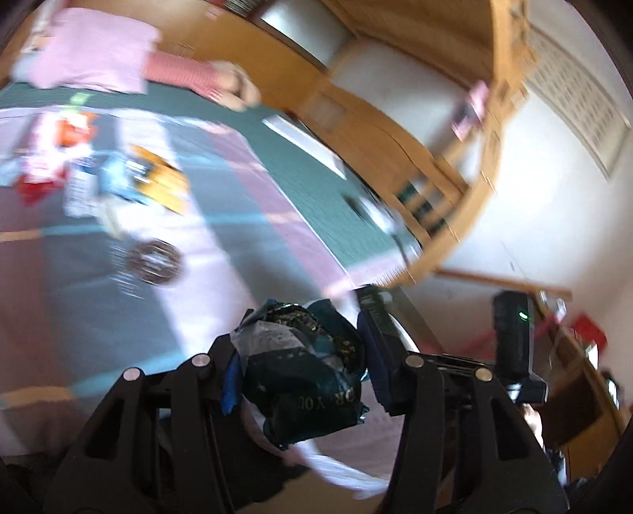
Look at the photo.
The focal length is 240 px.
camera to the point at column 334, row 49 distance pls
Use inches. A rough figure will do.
Approximately 55 in
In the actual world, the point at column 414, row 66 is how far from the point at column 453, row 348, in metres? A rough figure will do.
Approximately 1.94 m
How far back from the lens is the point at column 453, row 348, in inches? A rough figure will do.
Approximately 52 in
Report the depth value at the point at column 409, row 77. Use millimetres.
Approximately 1230 mm
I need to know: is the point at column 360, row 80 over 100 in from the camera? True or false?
False
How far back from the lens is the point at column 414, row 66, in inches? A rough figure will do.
Approximately 46 in
